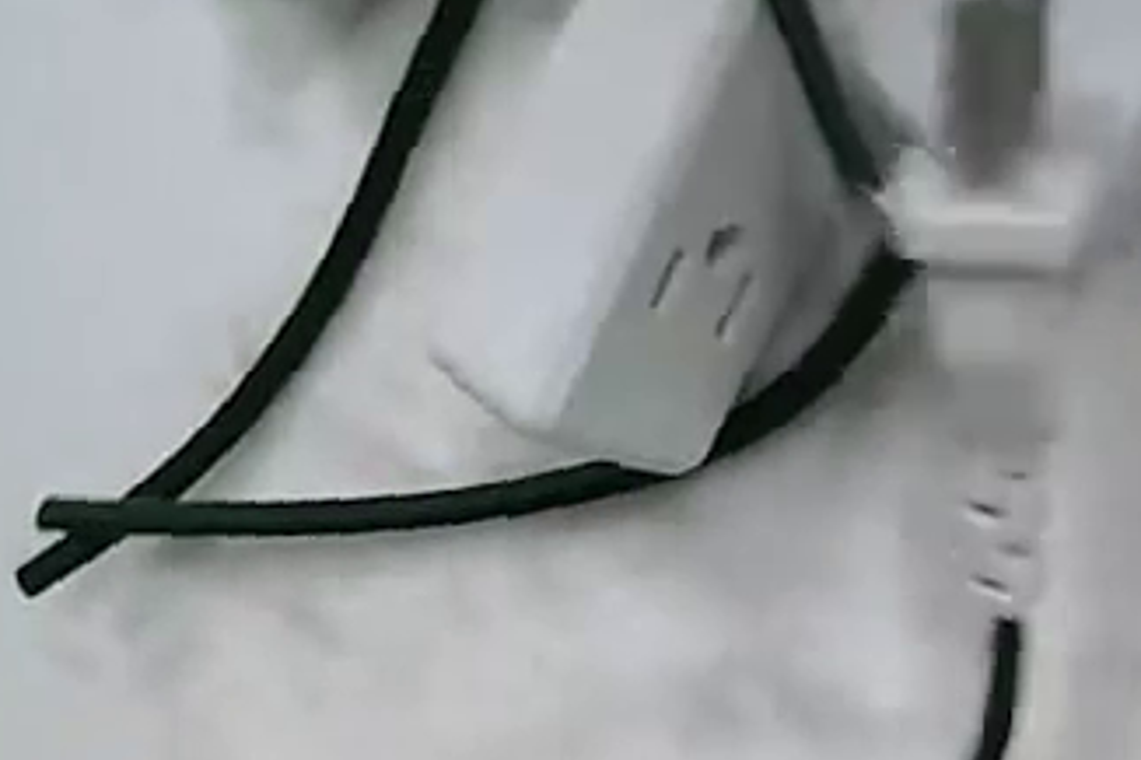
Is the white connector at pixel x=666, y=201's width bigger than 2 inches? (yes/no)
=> no
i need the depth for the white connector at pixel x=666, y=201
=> 5.9 inches
